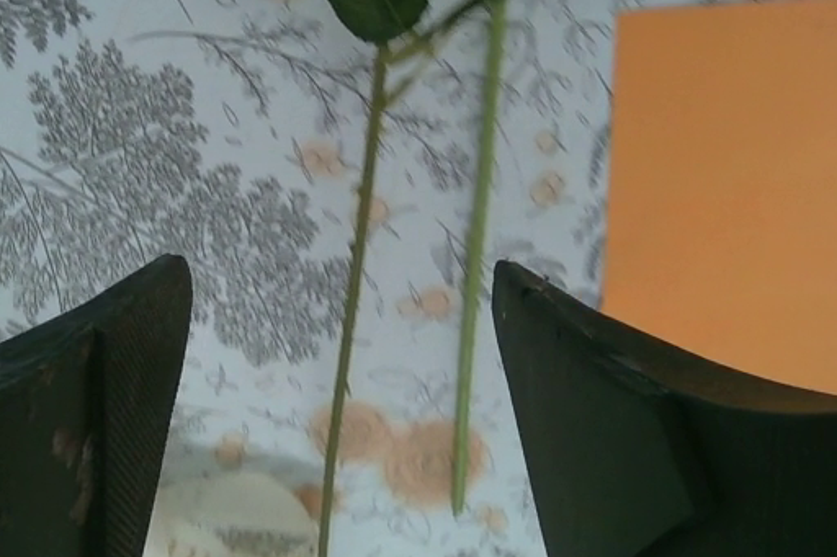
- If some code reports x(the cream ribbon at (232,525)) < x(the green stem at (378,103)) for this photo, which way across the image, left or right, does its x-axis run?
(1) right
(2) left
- 1
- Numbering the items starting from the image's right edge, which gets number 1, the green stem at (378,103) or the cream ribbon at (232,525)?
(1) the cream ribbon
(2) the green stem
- 2
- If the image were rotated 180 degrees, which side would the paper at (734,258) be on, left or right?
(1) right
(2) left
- 2
